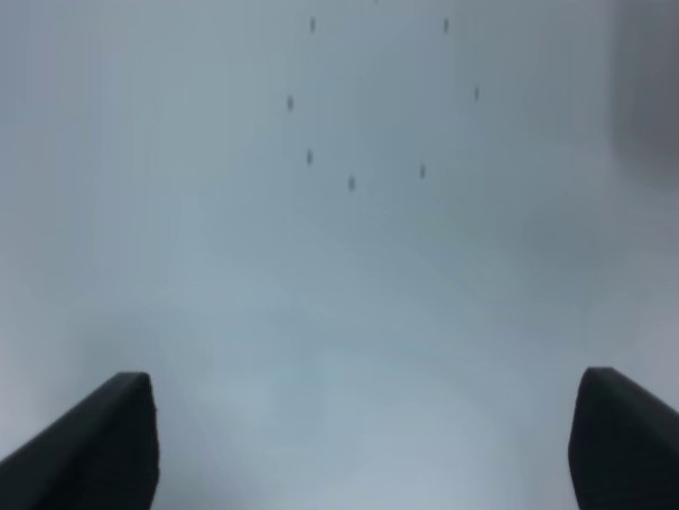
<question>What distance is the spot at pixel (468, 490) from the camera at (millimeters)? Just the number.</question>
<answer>370</answer>
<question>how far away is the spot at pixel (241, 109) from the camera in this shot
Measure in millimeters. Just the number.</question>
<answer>313</answer>
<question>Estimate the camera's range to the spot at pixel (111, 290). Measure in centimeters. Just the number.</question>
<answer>34</answer>
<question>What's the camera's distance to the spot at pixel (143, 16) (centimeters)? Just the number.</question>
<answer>30</answer>
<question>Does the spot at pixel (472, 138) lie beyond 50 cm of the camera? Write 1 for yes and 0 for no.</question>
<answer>0</answer>
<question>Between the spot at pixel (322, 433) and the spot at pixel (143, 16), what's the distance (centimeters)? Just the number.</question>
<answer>22</answer>
